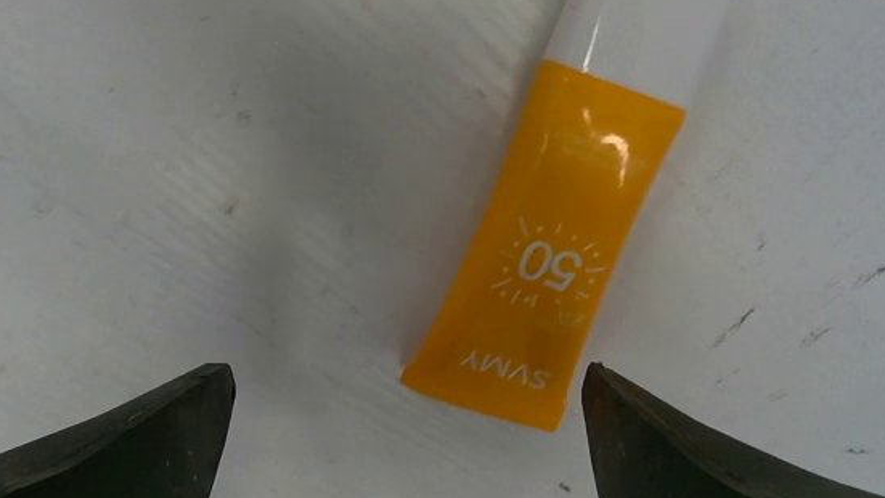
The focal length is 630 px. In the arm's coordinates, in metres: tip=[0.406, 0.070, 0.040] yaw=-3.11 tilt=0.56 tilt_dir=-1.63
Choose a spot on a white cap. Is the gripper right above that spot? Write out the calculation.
White cap: at (641, 21)
Where the gripper would land: (404, 339)
Offset right in the image ≈ 0.056 m
Offset up in the image ≈ 0.080 m
Image right, in the arm's axes = (cos(yaw), sin(yaw)) = (cos(-3.11), sin(-3.11)) = (-1.000, -0.032)
Image up, in the arm's axes = (-sin(yaw), cos(yaw)) = (0.032, -1.000)
Move = offset right × image right + offset up × image up = 0.056 × (-1.000, -0.032) + 0.080 × (0.032, -1.000) = (-0.053, -0.082) m
New position = tip + move = (0.406, 0.070) + (-0.053, -0.082) = (0.353, -0.012) m
Distance to move = √((-0.053)² + (-0.082)²) = 0.098 m
Lined up (within 0.02 m)? 0.098 ≥ 0.02, so no
